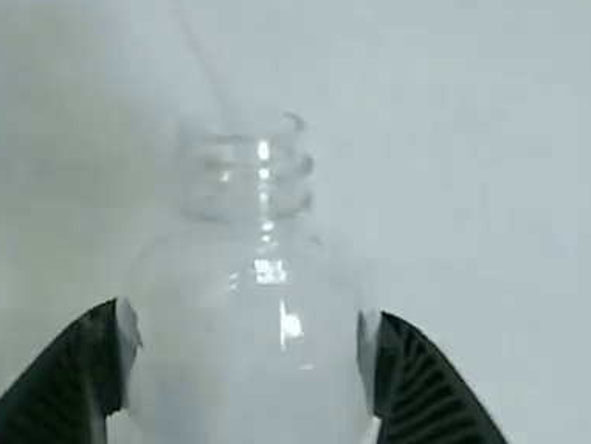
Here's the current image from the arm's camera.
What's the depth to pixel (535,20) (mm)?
I'd estimate 168 mm.
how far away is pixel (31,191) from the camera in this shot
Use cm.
Approximately 14.8 cm.
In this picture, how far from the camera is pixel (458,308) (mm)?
I'd estimate 183 mm.
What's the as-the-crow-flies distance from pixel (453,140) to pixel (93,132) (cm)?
Just about 8.4 cm.
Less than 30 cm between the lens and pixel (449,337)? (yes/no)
yes
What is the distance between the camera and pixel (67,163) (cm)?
About 14.8 cm from the camera.
